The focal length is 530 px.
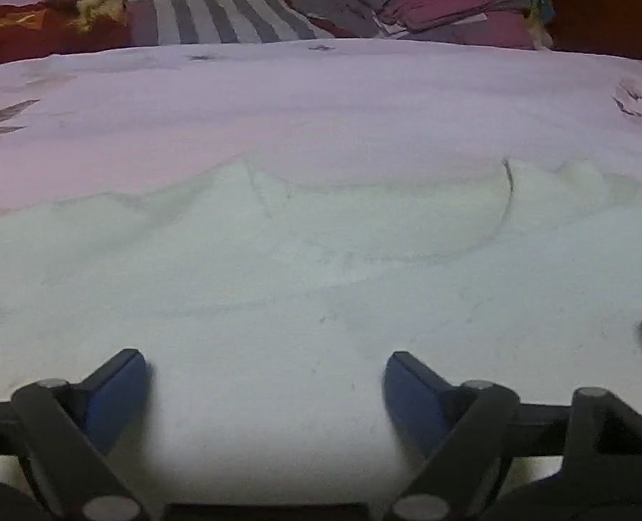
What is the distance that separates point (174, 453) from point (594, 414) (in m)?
0.109

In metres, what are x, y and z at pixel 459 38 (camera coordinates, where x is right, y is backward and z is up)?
(0.349, -1.176, 0.536)

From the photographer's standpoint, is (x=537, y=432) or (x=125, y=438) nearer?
(x=537, y=432)

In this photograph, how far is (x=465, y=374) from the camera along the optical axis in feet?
0.567

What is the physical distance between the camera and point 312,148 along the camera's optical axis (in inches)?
10.83

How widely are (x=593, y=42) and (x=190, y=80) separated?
1310 mm

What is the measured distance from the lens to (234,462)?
0.457 ft

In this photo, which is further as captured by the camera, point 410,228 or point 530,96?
point 530,96

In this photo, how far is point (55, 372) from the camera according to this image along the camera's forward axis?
150 mm

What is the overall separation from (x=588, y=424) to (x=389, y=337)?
0.101m

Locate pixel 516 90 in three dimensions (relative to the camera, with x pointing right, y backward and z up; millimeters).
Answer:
(159, -387, 133)

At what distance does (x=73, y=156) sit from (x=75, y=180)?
0.023 metres

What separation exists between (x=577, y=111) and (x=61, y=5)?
118.4 centimetres

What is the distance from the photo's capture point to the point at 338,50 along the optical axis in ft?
1.371

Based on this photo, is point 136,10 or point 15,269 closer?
point 15,269

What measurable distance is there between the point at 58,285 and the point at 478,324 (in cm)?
15.8

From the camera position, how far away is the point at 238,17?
1359mm

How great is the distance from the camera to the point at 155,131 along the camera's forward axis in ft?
0.893

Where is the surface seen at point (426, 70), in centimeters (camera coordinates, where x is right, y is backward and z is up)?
(8.6, -39.1, 14.9)

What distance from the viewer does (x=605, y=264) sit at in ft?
0.752

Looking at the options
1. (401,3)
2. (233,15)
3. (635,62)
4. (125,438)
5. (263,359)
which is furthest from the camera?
(233,15)

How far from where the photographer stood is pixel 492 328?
19.0 centimetres

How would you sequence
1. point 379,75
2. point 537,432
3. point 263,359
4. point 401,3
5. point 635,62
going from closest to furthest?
point 537,432 < point 263,359 < point 379,75 < point 635,62 < point 401,3
